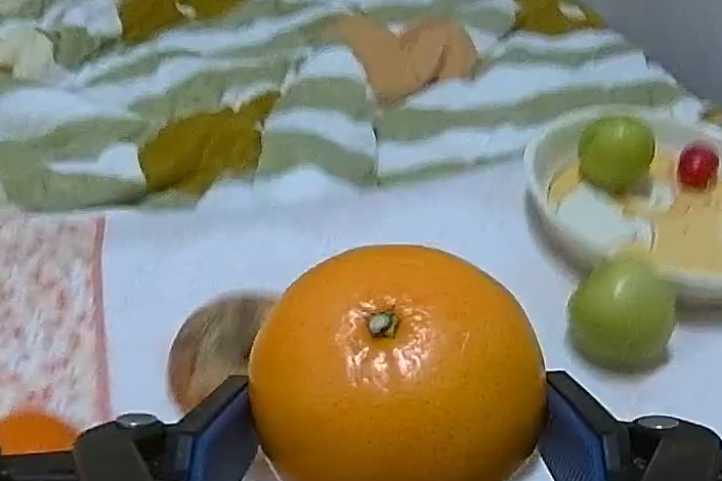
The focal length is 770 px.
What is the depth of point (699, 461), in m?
0.093
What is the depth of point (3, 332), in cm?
37.2
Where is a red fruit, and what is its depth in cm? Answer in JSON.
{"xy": [695, 166], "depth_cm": 51.2}
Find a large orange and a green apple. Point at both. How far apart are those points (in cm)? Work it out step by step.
Large orange: at (394, 369), depth ≈ 12.4 cm
Green apple: at (622, 314), depth ≈ 36.3 cm
Gap across the image ≈ 11.3 cm
Depth gap = 36.3 - 12.4 = 23.9 cm
Straight-line distance = sqrt(gap across the image^2 + depth gap^2) = sqrt(11.3^2 + 23.9^2) = 26.4 cm
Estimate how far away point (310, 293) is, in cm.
13.7
